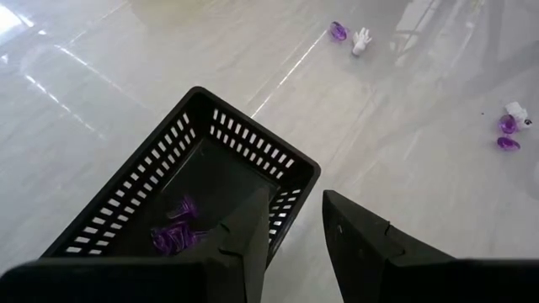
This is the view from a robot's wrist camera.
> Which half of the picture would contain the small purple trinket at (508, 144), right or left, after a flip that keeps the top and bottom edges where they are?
left
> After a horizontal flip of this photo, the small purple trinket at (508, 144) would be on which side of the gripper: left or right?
left
